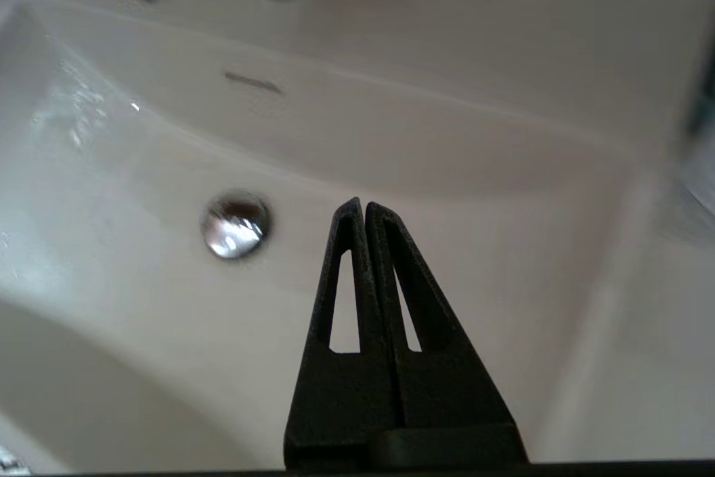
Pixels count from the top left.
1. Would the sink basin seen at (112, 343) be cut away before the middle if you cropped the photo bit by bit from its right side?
No.
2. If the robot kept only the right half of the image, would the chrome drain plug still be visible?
No.
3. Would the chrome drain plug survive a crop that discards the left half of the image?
No.
